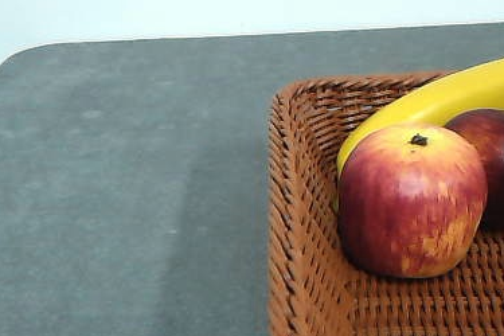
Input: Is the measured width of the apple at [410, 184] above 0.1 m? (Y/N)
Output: N.
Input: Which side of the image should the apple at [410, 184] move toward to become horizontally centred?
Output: left
